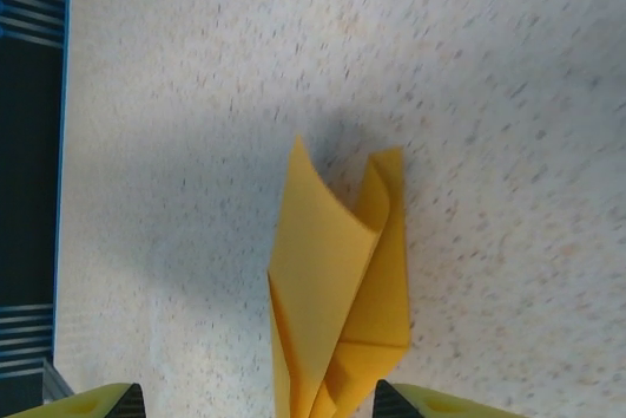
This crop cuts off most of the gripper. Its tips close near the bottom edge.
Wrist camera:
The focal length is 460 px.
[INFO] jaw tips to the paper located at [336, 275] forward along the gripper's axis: 11.5 centimeters
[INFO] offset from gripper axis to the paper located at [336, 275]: Right 3.7 centimeters; down 3.9 centimeters
